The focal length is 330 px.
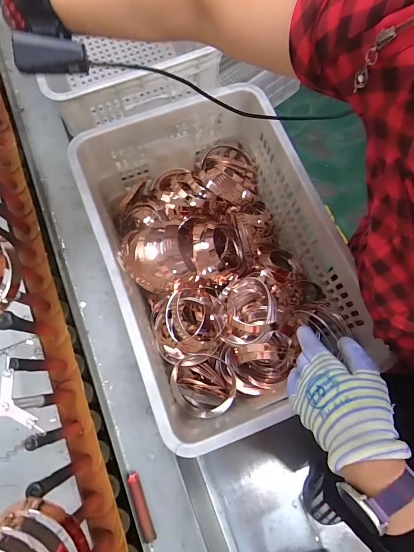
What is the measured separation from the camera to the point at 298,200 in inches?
22.71

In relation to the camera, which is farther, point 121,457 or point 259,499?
point 259,499

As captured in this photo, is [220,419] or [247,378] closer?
[220,419]

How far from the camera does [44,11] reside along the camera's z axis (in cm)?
32.6

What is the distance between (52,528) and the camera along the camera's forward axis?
1.044ft

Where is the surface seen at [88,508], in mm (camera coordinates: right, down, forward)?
(-173, 339, 488)

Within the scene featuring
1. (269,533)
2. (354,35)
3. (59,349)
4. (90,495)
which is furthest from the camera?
(269,533)

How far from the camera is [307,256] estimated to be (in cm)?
62.1

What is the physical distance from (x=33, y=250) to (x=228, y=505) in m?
0.62

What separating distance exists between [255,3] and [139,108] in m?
0.47

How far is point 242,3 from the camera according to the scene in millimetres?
278

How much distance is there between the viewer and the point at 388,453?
0.896 feet

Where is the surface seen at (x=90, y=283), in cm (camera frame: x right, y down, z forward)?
(-21.4, 1.5, 61.4)

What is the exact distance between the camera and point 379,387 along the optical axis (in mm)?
313

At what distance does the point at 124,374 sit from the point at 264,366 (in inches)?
9.61

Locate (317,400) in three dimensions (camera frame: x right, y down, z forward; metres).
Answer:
(0.109, 0.122, 0.328)

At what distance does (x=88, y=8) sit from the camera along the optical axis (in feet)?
1.03

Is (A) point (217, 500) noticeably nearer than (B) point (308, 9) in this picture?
No

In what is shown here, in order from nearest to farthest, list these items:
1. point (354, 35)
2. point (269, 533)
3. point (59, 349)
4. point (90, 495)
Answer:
point (354, 35) → point (90, 495) → point (59, 349) → point (269, 533)

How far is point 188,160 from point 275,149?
212 mm

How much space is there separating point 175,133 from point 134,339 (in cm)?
41.0

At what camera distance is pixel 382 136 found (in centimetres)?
24.4

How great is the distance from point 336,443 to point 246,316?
29.1 centimetres
